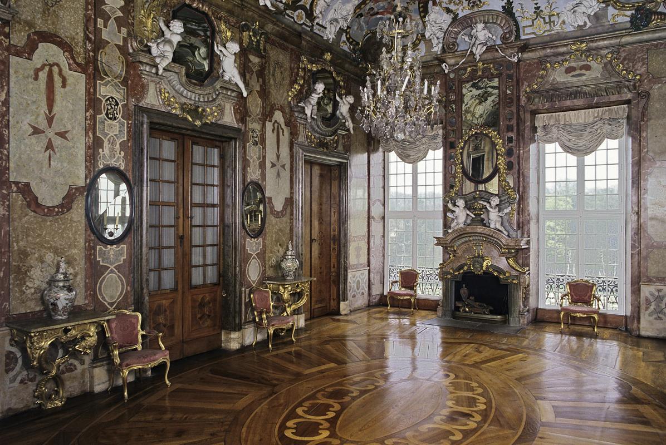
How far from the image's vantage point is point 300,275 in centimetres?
811

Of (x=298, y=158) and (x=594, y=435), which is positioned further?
(x=298, y=158)

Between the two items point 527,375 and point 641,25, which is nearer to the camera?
point 527,375

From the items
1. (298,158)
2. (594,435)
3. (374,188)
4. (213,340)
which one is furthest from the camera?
(374,188)

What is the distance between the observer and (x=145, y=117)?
566 cm

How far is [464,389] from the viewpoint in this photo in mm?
5211

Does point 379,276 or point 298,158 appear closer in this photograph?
point 298,158

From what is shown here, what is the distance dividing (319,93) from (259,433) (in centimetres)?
576

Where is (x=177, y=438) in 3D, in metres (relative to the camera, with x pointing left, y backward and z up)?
(1.30, -4.02, -1.80)

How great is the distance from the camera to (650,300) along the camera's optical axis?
25.3 feet

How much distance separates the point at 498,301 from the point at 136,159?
262 inches

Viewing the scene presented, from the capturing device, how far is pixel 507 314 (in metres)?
8.70

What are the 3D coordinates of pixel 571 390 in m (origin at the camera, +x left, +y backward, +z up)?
(-2.57, -5.20, -1.81)

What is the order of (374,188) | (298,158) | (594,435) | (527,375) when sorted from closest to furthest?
1. (594,435)
2. (527,375)
3. (298,158)
4. (374,188)

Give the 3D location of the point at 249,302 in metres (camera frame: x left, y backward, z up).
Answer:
(1.24, -7.11, -1.19)

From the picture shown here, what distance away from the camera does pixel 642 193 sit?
7828 mm

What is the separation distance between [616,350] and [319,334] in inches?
170

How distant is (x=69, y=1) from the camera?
4922 millimetres

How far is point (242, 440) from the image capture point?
399cm

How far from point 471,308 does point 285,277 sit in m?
3.66

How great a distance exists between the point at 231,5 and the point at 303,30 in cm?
162

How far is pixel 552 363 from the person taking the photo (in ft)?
20.3

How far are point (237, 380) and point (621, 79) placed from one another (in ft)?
25.2
